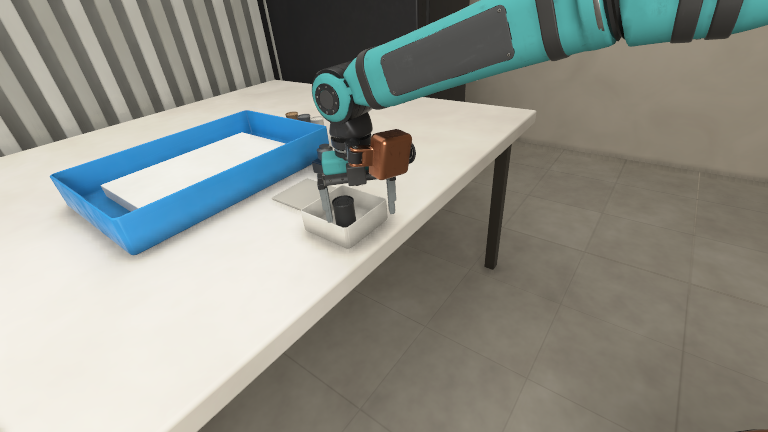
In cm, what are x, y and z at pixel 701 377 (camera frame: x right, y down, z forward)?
(102.9, 52.3, 117.9)

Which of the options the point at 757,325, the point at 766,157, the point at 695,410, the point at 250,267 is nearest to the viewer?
the point at 250,267

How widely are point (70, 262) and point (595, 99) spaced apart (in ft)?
9.286

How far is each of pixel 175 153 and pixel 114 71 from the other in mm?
913

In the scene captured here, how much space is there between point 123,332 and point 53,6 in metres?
1.608

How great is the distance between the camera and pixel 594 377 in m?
1.205

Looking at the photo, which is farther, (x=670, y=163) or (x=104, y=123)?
(x=670, y=163)

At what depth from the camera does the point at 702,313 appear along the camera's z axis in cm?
139.0

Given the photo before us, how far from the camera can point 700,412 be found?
1089mm

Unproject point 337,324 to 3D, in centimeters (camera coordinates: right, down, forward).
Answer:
(-18.8, 43.9, 147.3)

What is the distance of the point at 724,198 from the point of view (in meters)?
2.030

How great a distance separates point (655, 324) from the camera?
53.66 inches

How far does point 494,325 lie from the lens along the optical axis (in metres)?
1.413

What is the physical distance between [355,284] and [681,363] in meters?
1.244

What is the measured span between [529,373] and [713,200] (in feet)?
5.484

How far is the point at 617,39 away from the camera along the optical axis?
0.345 m

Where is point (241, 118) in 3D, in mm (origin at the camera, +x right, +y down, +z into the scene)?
(-494, -338, 1262)

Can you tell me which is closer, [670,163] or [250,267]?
[250,267]

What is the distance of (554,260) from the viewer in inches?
66.99

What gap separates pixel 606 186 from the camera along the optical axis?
2232 millimetres

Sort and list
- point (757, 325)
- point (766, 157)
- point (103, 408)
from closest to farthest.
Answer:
1. point (103, 408)
2. point (757, 325)
3. point (766, 157)

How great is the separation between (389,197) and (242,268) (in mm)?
305

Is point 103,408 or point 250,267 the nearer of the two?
point 103,408
